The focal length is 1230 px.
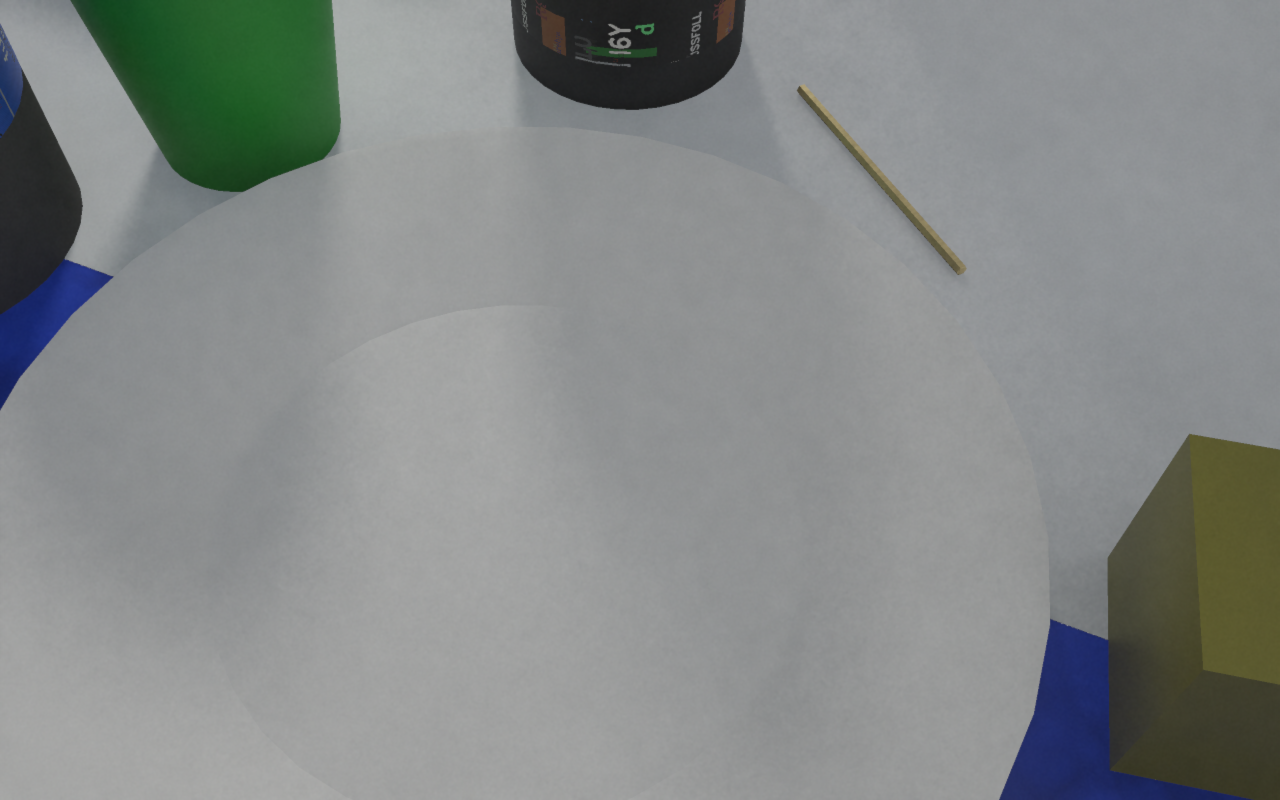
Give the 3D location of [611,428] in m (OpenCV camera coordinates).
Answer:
(-0.006, 0.006, 0.279)

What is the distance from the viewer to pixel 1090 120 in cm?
34.8

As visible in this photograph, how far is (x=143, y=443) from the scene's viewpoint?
26.7cm

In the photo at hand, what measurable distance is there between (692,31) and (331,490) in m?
0.157

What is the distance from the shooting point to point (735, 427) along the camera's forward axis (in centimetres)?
28.0

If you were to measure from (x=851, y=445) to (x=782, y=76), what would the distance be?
13.5 centimetres

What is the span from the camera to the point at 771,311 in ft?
0.955

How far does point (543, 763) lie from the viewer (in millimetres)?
234

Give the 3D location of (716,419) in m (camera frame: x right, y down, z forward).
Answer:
(0.017, 0.004, 0.281)

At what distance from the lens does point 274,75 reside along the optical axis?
0.979ft

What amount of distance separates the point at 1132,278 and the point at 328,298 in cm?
20.0

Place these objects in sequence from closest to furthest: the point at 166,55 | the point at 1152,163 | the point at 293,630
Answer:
the point at 293,630 → the point at 166,55 → the point at 1152,163

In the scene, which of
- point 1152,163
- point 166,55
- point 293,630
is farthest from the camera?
point 1152,163

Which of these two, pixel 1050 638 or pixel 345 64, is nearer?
pixel 1050 638

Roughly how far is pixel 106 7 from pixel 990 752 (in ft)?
0.791

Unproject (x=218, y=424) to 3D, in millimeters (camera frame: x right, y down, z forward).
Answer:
(-94, 5, 275)

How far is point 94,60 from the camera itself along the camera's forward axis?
0.358 meters

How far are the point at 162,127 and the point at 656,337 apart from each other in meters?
0.136

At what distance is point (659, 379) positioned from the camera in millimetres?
287

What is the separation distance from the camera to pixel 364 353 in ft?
0.954

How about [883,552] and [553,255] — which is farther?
[553,255]

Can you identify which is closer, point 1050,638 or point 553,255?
point 1050,638
